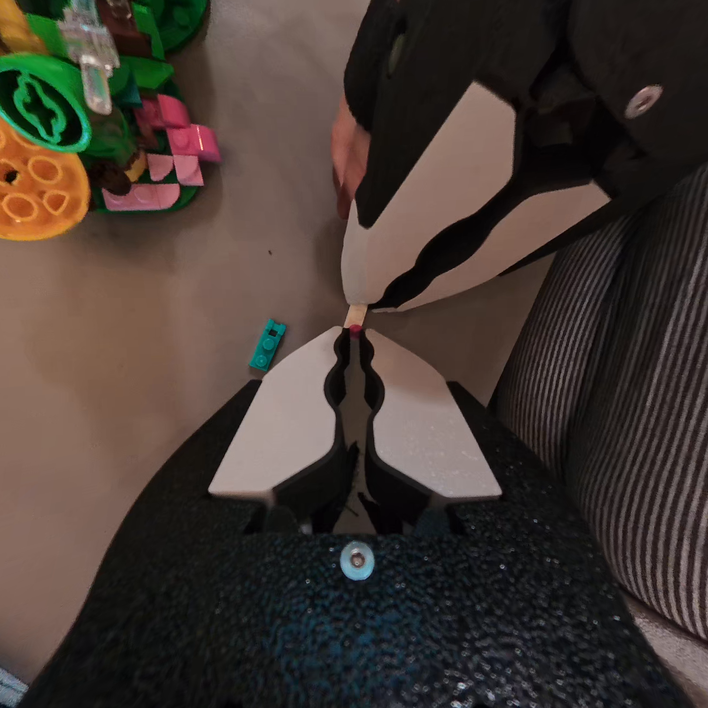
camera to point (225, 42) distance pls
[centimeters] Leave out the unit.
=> 11.1
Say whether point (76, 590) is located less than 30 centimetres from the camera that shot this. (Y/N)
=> Y.
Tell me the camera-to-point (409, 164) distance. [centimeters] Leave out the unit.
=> 6.9
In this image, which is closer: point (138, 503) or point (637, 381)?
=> point (138, 503)
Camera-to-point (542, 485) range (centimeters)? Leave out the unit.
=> 6.5
